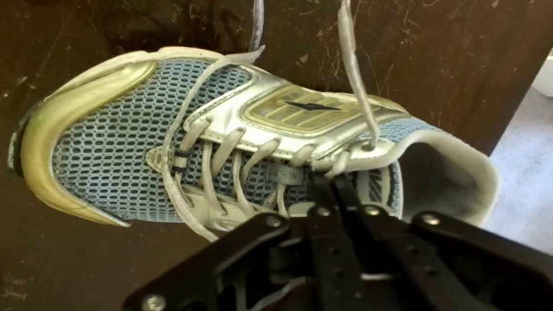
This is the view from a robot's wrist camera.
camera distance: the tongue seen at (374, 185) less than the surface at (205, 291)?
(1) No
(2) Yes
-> (1) No
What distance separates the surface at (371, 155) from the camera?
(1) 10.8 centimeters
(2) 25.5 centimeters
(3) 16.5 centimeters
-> (3) 16.5 centimeters
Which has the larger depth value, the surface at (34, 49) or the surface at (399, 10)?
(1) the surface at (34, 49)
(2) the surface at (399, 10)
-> (2) the surface at (399, 10)
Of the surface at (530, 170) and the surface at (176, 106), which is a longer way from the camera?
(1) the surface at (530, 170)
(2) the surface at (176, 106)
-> (1) the surface at (530, 170)
